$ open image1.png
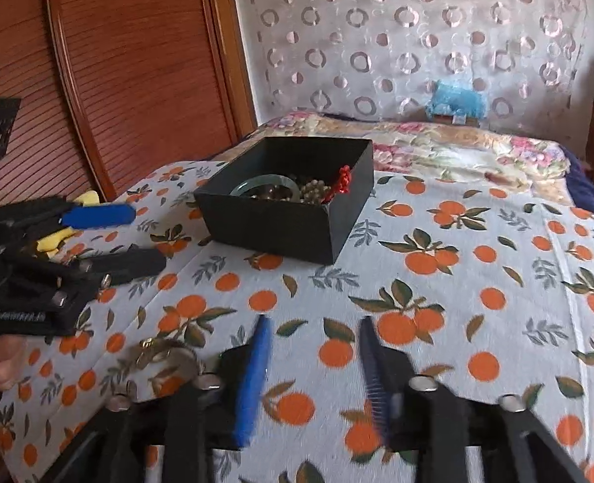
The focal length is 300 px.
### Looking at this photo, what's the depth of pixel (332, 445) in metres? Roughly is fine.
0.13 metres

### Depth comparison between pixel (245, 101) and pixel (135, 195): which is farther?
Pixel (245, 101)

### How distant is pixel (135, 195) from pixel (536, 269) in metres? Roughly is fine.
0.52 metres

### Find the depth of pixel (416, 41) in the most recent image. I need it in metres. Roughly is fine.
1.51 metres

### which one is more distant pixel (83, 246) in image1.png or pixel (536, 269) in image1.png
Pixel (83, 246) in image1.png

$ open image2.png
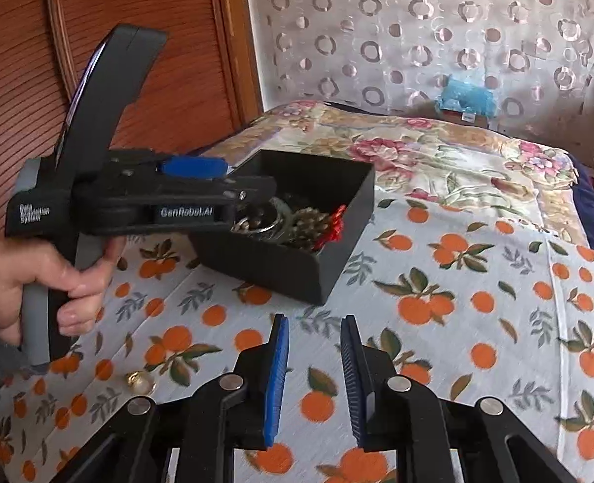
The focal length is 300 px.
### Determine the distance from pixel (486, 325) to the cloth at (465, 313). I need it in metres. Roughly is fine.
0.02 metres

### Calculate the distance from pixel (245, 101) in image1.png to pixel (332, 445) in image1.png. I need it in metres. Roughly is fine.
2.44 metres

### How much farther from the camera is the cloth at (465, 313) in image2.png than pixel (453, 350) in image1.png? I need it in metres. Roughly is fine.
0.04 metres

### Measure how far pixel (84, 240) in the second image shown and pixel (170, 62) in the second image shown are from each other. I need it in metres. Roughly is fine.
1.09 metres

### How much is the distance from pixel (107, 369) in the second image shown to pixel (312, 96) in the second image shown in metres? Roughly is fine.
2.24 metres

